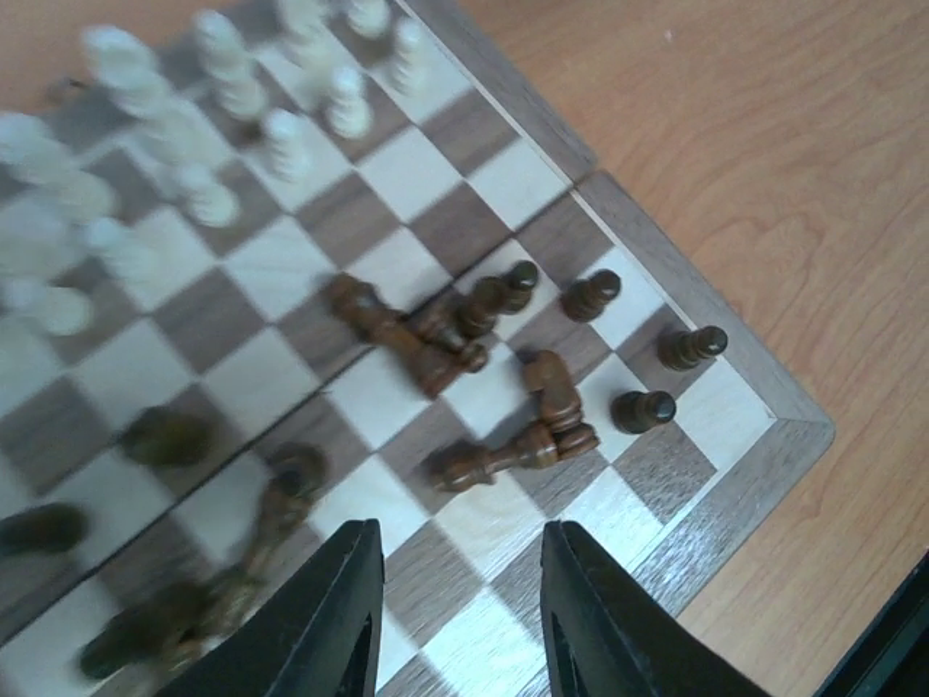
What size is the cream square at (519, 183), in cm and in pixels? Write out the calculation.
True size ≈ 2.7 cm
Endpoints: (497, 155), (539, 208)
Size in pixels = sqrt((539 - 497)^2 + (208 - 155)^2) = 68 px
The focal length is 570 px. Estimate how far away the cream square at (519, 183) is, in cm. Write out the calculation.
Distance from the camera = focal length * true size / size in pixels = 570 * 2.7 / 68 = 22.6 cm
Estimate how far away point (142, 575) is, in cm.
17.9
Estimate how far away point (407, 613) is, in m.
0.188
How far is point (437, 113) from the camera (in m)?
0.226
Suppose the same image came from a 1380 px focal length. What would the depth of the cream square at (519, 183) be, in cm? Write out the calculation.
Distance from the camera = focal length * true size / size in pixels = 1380 * 2.7 / 68 = 54.8 cm
